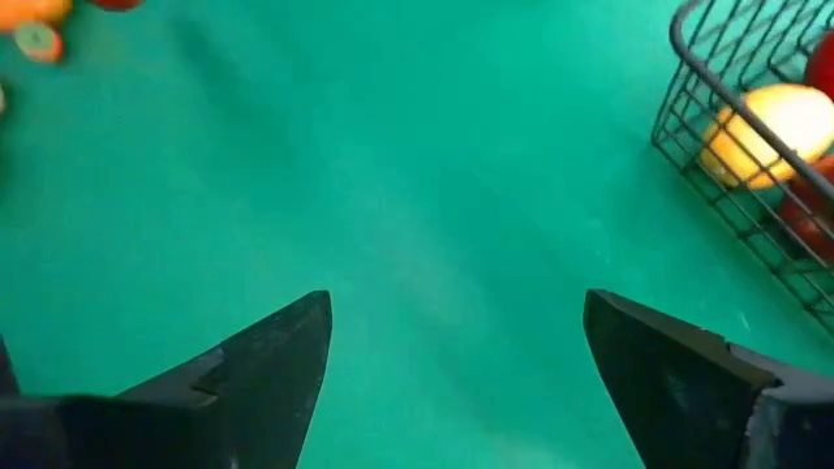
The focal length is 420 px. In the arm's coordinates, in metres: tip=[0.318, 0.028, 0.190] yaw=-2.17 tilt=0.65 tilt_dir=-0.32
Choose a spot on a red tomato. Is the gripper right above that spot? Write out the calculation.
Red tomato: at (815, 241)
Going straight down, the gripper lands at: (497, 333)
Error right in the picture ~ 0.192 m
Error up in the picture ~ 0.051 m
Picture right, in the arm's axes = (cos(yaw), sin(yaw)) = (cos(-2.17), sin(-2.17)) = (-0.564, -0.826)
Picture up, in the arm's axes = (-sin(yaw), cos(yaw)) = (0.826, -0.564)
Move = error right * picture right + error up * picture up = 0.192 * (-0.564, -0.826) + 0.051 * (0.826, -0.564) = (-0.066, -0.187) m
Target = tip + move = (0.318, 0.028) + (-0.066, -0.187) = (0.252, -0.159) m
Distance to move = sqrt((-0.066)**2 + (-0.187)**2) = 0.198 m
Lined up (within 0.02 m)? 0.198 >= 0.02, so no
